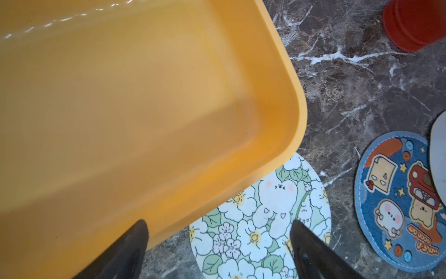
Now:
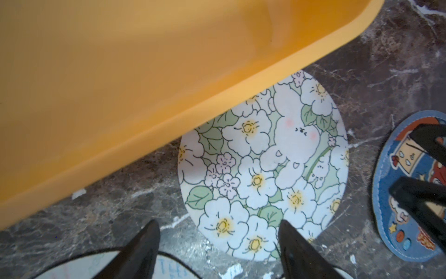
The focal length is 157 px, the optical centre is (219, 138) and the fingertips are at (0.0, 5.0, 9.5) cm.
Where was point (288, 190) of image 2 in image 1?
[281, 238]
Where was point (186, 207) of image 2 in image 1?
[203, 274]
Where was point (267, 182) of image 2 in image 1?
[263, 236]
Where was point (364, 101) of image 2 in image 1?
[327, 145]
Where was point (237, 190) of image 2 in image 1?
[240, 250]
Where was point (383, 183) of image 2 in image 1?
[365, 207]
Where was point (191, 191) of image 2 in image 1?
[205, 261]
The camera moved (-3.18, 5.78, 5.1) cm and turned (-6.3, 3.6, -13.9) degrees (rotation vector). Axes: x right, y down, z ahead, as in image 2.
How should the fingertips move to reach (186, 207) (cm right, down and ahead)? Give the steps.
Match in image 1: (203, 274)
Lens distortion: small, but non-square pixels can throw off triangulation
Depth: about 13.7 cm
Right of the camera: about -2.9 cm
Down from the camera: about 5.6 cm
Offset = (right, down, depth) - fingertips = (-2.9, 5.6, 13.7) - (0.0, 5.0, 9.5) = (-2.9, 0.6, 4.2) cm
If I closed now, would that point be between the fingertips? no
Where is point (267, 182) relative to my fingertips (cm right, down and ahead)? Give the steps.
Match in image 1: (263, 236)
Lens distortion: small
With the camera's turn undone = (263, 236) rotated by (6.3, -3.6, 13.9) degrees = (229, 219)
Disparity in x = 229 - 267 = -38 px
Pixels from centre = 229 - 219 = 10 px
Depth = (focal length * move right - pixels from centre * move ahead) / disparity = (157 * (-3.18) - 10 * 5.1) / (-38) = (-499.26 - 51) / (-38) = -550.26 / (-38) = 14.5 cm
Right of the camera: about 4.5 cm
Down from the camera: about 3.8 cm
Offset = (right, down, depth) - fingertips = (4.5, 3.8, 14.5) - (0.0, 5.0, 9.5) = (4.5, -1.2, 5.0) cm
If I closed now, would that point be between the fingertips? no
